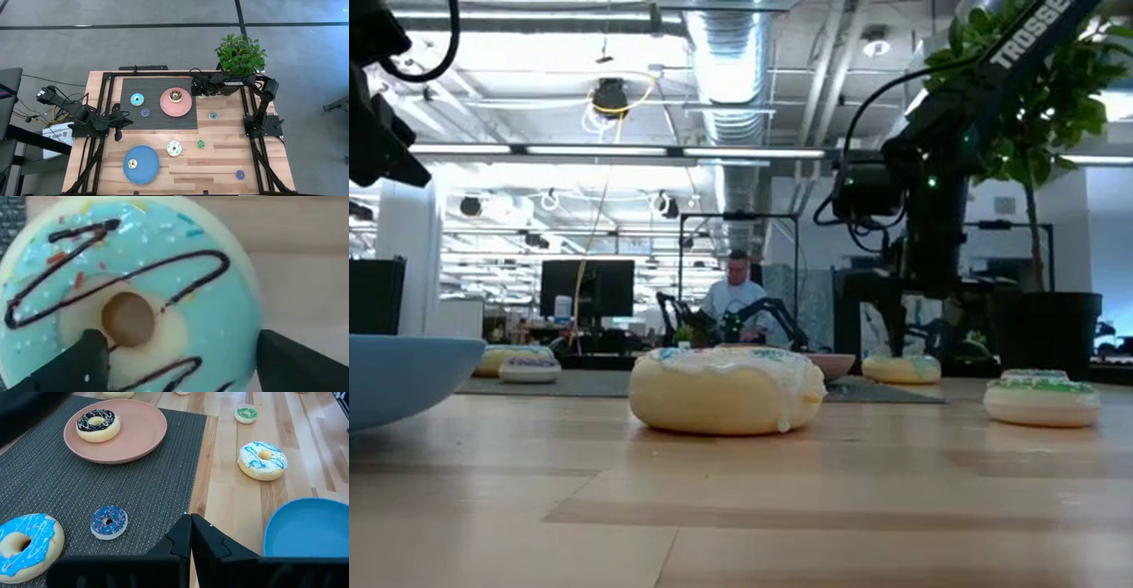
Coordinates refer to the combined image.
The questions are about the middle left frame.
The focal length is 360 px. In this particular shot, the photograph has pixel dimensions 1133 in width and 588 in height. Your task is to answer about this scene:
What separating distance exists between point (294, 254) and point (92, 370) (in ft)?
0.271

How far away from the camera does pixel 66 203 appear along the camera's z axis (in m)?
0.100

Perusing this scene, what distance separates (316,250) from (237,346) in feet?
0.167

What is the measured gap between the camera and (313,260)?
0.130m

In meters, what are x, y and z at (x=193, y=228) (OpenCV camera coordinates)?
(0.005, -0.018, 0.101)

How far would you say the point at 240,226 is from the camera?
12.9 cm

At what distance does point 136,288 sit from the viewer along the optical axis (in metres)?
0.101

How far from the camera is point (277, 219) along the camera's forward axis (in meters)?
0.129

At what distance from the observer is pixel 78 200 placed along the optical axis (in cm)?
10.0

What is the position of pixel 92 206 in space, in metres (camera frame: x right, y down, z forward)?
(-0.023, -0.024, 0.098)

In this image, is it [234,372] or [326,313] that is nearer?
[234,372]

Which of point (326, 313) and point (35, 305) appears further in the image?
point (326, 313)

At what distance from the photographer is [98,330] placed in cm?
10.2

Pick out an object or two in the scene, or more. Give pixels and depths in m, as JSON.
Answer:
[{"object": "light blue donut", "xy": [124, 320], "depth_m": 0.105}]

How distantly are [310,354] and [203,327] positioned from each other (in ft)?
0.091

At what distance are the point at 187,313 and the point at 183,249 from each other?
1.8cm

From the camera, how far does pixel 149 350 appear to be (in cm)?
10.3
